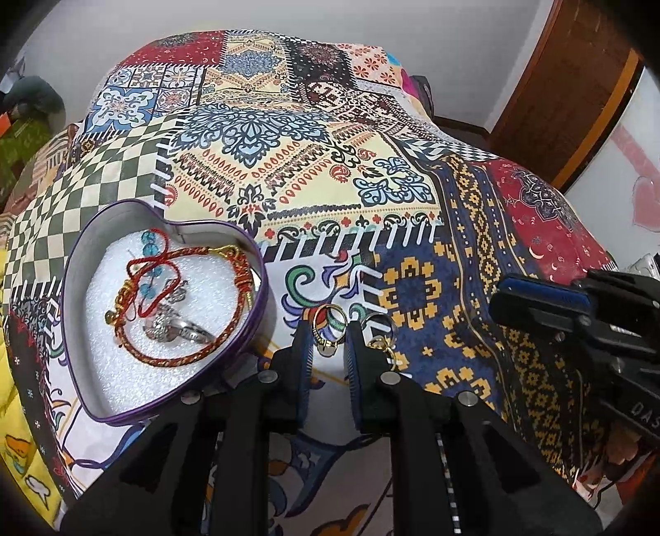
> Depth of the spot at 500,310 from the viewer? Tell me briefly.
9.5 centimeters from the camera.
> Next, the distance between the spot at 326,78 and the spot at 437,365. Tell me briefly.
Around 49.8 centimeters, point to point.
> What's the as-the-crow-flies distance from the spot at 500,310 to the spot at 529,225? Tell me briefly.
About 14.1 centimeters.
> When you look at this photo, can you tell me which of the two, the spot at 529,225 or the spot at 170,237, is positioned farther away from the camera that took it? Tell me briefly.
The spot at 529,225 is further.
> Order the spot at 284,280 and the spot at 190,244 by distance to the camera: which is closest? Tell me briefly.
The spot at 190,244 is closer.
